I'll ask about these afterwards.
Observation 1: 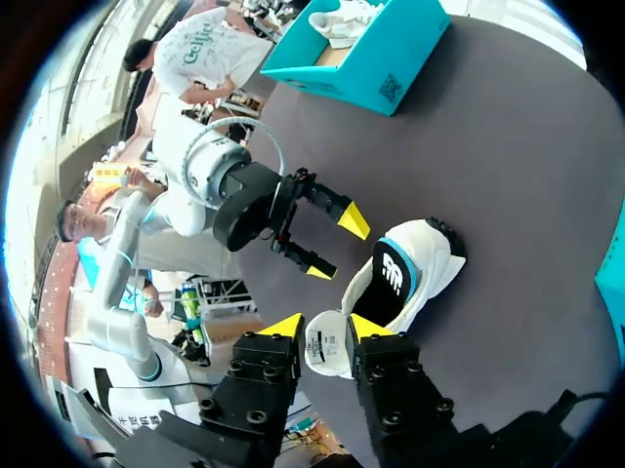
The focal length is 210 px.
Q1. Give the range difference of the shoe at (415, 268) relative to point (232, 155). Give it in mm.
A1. -65

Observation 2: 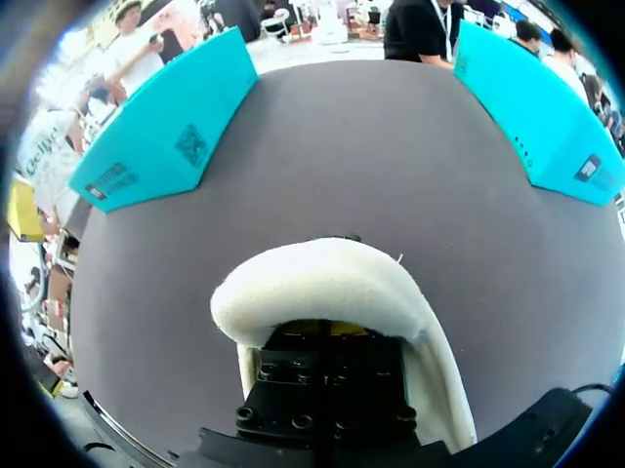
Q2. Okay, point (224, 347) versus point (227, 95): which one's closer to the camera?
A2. point (224, 347)

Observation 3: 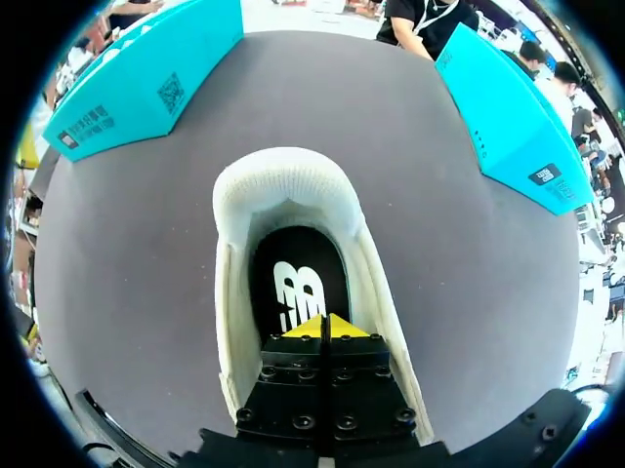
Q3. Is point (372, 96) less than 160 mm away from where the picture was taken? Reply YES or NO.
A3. NO

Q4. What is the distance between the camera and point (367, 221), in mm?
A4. 177

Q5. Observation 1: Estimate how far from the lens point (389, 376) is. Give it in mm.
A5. 61

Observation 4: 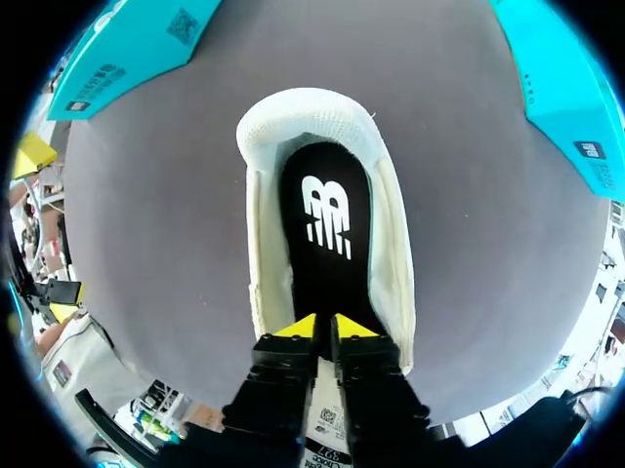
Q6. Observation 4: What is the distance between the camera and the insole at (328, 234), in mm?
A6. 137

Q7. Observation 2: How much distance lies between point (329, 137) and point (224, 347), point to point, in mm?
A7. 226

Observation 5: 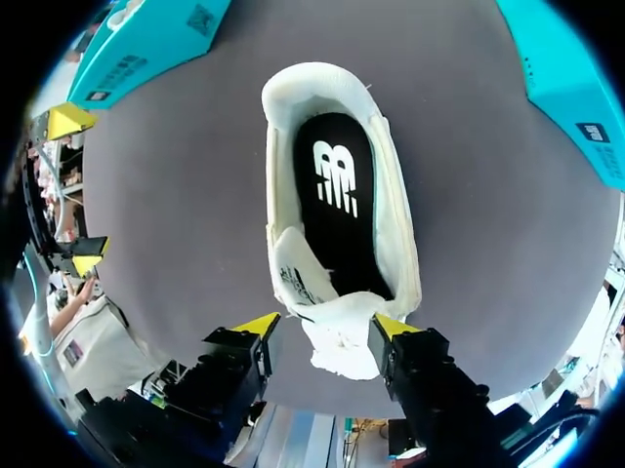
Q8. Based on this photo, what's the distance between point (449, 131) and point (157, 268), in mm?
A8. 457

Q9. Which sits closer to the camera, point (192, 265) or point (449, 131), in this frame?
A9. point (449, 131)

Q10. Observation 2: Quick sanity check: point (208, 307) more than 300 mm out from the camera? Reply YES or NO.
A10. NO

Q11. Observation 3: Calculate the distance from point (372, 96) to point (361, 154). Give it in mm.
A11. 106

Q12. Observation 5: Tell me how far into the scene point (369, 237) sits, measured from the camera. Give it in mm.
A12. 161

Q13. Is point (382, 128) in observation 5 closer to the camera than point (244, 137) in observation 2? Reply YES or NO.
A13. YES

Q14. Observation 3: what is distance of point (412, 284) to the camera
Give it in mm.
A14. 171

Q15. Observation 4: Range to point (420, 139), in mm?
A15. 151

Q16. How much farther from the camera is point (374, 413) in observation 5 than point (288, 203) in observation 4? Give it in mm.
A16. 187

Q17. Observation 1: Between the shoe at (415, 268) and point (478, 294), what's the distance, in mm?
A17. 131

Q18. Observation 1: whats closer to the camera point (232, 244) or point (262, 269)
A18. point (232, 244)

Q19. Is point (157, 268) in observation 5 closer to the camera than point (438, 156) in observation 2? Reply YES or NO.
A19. NO

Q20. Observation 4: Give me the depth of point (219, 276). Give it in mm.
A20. 195

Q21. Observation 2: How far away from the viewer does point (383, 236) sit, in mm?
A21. 155

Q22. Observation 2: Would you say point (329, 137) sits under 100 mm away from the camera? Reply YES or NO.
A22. NO

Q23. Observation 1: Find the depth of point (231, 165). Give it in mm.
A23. 233

